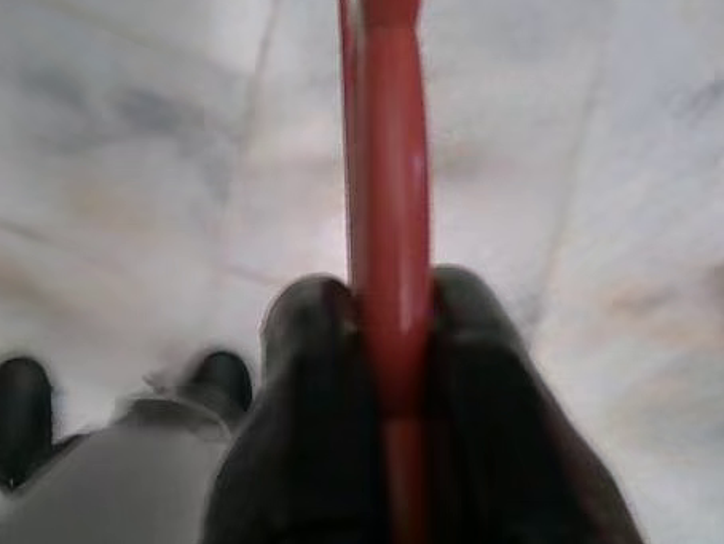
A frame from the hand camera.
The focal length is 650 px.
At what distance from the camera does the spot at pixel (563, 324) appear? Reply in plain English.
Along the camera's viewing axis, the spot at pixel (563, 324) is 660 mm out.
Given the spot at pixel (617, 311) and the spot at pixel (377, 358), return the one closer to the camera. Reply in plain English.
In the comparison between the spot at pixel (617, 311) and the spot at pixel (377, 358), the closer to the camera is the spot at pixel (377, 358).
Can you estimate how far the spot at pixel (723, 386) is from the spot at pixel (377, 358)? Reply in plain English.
The straight-line distance between the spot at pixel (377, 358) and the spot at pixel (723, 386) is 714 mm.
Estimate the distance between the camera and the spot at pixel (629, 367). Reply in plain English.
The spot at pixel (629, 367) sits 667 mm from the camera.
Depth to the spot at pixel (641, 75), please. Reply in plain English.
The camera's distance to the spot at pixel (641, 75) comes out to 670 mm.
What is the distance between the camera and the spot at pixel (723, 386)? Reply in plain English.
From the viewpoint of this photo, the spot at pixel (723, 386) is 679 mm away.
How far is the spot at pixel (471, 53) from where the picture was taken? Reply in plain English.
The photo places the spot at pixel (471, 53) at a depth of 653 mm.
